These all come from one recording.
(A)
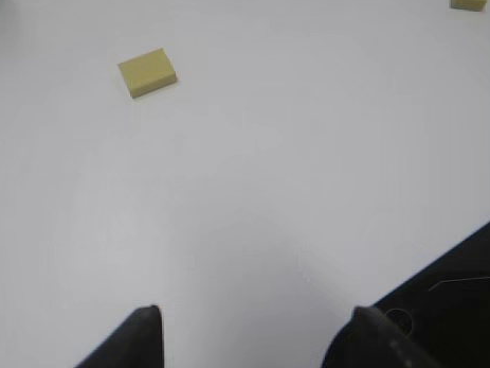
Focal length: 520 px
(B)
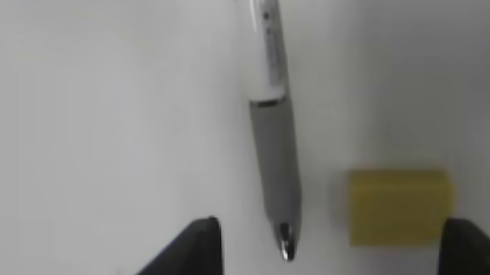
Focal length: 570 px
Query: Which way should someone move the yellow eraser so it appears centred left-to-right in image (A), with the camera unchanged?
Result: right
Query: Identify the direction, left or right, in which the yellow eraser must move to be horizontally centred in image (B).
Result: left
